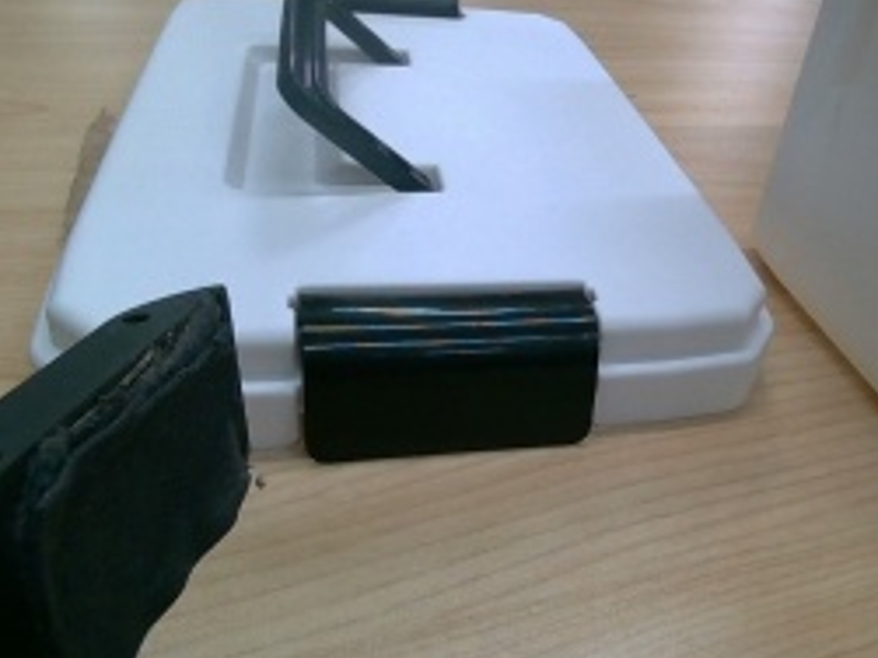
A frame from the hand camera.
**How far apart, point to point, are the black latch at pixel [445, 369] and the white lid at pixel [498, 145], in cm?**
9.9 cm

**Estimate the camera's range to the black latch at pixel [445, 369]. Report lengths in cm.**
16.7 cm

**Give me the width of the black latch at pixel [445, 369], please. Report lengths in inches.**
1.5 in

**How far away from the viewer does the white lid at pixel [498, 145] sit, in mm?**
242 mm

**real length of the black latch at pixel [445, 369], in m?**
0.065 m

